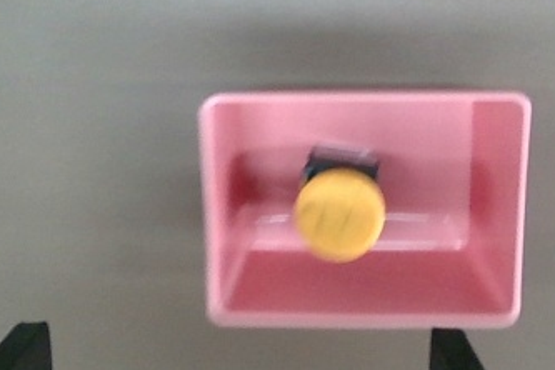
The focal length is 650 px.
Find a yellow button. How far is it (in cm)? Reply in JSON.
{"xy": [340, 215], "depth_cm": 28.0}
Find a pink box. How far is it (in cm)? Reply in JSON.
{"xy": [502, 190], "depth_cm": 31.1}
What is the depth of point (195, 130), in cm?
36.2
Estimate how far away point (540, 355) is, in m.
0.38
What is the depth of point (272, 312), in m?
0.31
